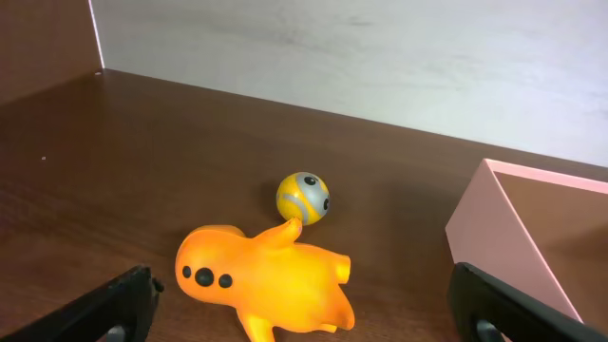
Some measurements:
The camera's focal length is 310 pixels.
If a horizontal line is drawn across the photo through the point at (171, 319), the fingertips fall above it.
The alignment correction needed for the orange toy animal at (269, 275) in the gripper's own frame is 2.5 cm left and 8.7 cm down.
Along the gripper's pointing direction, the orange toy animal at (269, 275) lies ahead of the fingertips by 9.0 cm.
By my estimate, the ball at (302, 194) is 30.6 cm from the camera.
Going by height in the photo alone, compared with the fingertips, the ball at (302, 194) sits higher.
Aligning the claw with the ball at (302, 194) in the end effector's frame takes 0.3 cm left and 8.3 cm down.
